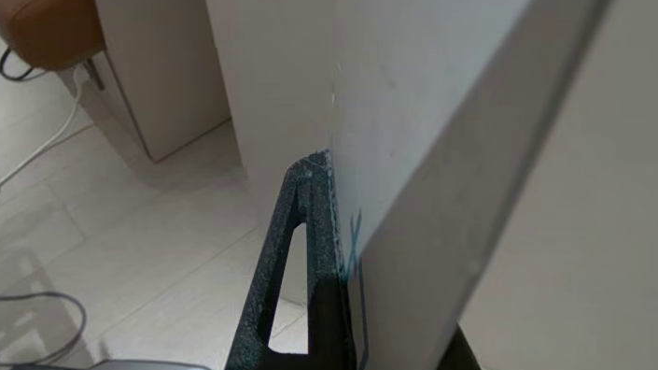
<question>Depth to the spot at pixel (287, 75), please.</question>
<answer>About 58.6 cm.</answer>
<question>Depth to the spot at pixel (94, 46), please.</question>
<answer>About 103.6 cm.</answer>
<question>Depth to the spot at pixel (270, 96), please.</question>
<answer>About 62.0 cm.</answer>
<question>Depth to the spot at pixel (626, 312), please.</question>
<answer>About 70.8 cm.</answer>
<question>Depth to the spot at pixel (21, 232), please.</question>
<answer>About 117.7 cm.</answer>
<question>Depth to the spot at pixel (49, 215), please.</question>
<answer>About 120.0 cm.</answer>
